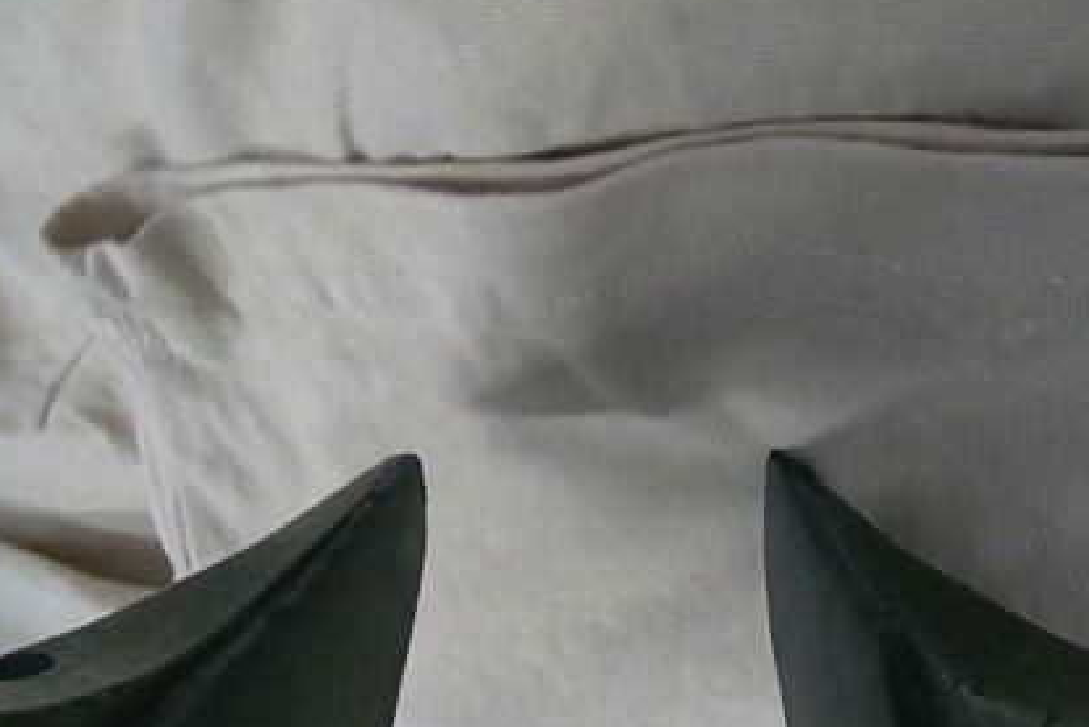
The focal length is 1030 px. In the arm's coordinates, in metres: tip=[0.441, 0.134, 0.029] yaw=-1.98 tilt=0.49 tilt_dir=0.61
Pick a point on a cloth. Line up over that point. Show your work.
Cloth: at (581, 122)
Going straight down, the gripper lands at: (617, 444)
Error right in the picture ≈ -0.006 m
Error up in the picture ≈ 0.050 m
Picture right, in the arm's axes = (cos(yaw), sin(yaw)) = (cos(-1.98), sin(-1.98)) = (-0.398, -0.917)
Picture up, in the arm's axes = (-sin(yaw), cos(yaw)) = (0.917, -0.398)
Move = error right · picture right + error up · picture up = -0.006 · (-0.398, -0.917) + 0.050 · (0.917, -0.398) = (0.048, -0.014) m
Target = tip + move = (0.441, 0.134) + (0.048, -0.014) = (0.489, 0.120) m
Length of the move = √(0.048² + (-0.014)²) = 0.050 m
Lined up before moving (within 0.02 m)? 0.050 ≥ 0.02, so no
